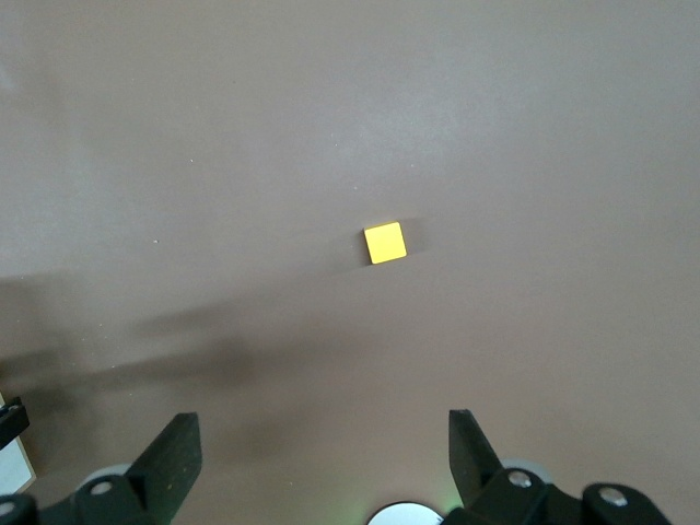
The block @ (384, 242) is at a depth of 606 mm.
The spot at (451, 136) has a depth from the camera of 620 mm.
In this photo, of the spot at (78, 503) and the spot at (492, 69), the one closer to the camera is the spot at (78, 503).
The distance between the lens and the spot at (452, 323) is 668 mm.
